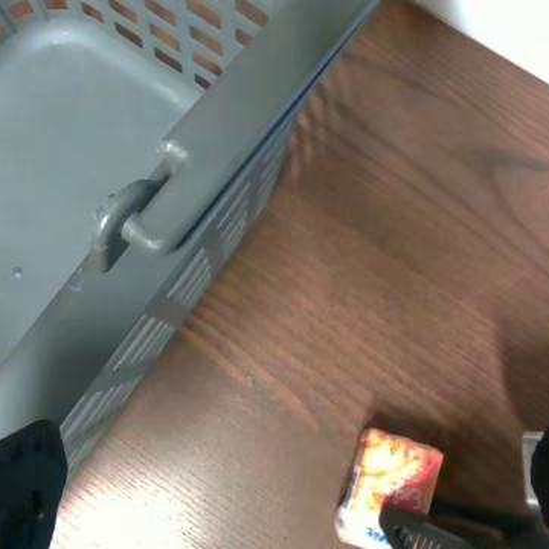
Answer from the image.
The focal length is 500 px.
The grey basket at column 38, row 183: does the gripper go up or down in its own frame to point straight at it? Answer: down
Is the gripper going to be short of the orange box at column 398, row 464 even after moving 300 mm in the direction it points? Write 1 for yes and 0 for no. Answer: 0
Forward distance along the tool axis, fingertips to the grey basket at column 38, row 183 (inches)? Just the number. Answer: 11.7
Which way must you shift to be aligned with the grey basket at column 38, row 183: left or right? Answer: left
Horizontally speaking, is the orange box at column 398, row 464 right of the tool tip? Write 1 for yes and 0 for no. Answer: 1
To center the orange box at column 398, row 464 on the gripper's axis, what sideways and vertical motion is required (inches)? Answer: right by 2.7, down by 7.3
